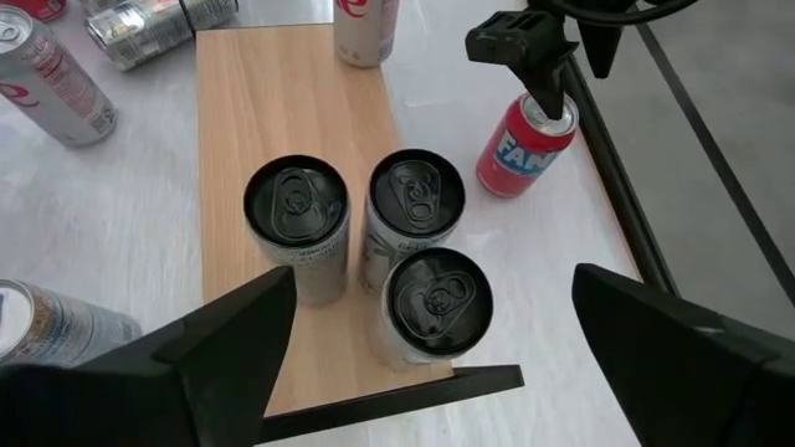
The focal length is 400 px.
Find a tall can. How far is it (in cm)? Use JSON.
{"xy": [531, 138], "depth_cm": 35.7}
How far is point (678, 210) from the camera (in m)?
1.554
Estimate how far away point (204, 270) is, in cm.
34.5
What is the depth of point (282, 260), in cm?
22.3
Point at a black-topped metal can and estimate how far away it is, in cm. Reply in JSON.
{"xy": [437, 302], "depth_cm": 20.2}
